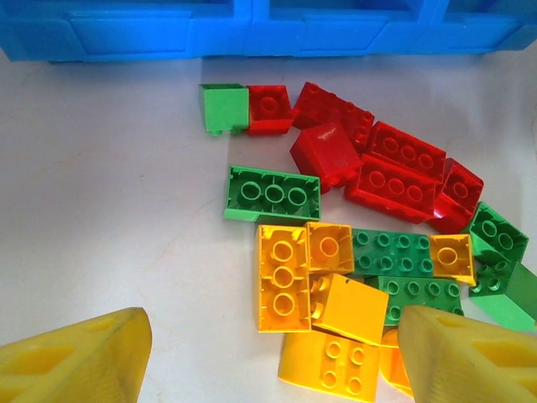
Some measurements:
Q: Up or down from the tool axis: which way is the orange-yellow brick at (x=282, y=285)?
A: down
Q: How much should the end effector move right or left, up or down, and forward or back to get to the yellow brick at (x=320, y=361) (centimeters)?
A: right by 2.8 centimeters; down by 9.6 centimeters; forward by 6.4 centimeters
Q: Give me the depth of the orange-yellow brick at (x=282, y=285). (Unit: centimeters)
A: 20.1 centimeters
